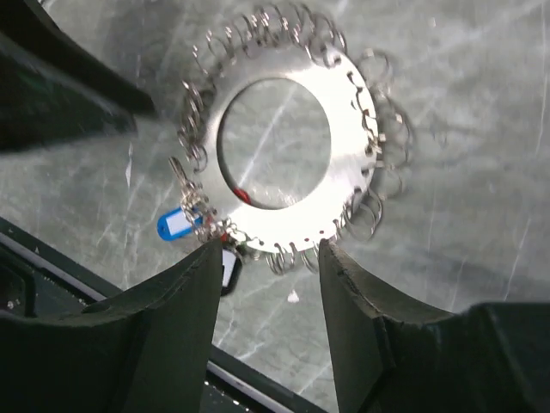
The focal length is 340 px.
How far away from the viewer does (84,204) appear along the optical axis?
33.1 cm

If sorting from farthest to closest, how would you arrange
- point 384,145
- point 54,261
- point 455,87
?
point 54,261 > point 384,145 > point 455,87

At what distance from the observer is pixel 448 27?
169mm

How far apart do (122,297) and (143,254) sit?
23.2cm

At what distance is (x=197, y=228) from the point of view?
10.44 inches

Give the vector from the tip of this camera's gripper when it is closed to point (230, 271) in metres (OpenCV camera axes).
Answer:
(-0.033, 0.031, 0.104)

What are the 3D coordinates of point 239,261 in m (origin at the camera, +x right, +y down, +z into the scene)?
(-0.031, 0.043, 0.253)

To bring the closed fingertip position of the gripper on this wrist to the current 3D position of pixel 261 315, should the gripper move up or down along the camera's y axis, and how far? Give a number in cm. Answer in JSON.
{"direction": "down", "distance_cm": 6.3}

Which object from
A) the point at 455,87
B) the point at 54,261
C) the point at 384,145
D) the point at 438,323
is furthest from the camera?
the point at 54,261

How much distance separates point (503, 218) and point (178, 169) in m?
0.219

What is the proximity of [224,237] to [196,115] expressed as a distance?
0.305 feet

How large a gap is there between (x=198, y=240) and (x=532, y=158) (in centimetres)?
22.0

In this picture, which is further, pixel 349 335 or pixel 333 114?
pixel 333 114

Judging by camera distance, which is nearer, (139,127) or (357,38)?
(357,38)

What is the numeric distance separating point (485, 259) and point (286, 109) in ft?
0.468

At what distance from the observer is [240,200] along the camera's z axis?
0.796 ft

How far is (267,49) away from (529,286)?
7.88 inches

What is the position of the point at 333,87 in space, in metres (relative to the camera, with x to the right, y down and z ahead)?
(0.031, -0.069, 0.199)

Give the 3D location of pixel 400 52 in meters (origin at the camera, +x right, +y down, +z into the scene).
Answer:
(0.064, -0.082, 0.181)

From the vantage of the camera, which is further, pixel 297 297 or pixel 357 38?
pixel 297 297

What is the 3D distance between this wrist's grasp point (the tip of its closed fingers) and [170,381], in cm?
7.5

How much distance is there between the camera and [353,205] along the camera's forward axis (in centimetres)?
20.5

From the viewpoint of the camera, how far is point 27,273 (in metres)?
0.397

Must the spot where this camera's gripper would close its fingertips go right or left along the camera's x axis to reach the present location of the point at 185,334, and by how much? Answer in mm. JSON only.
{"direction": "left", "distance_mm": 21}

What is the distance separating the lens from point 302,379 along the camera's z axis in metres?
0.242

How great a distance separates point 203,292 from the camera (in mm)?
113

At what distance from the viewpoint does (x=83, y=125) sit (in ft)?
0.664
